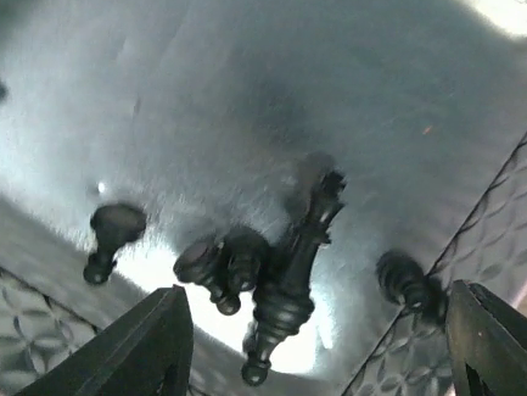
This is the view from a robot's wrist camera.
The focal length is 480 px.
(1) Is the black pawn at column 200, row 266 less than 3 centimetres from the gripper's fingertips?
Solution: nope
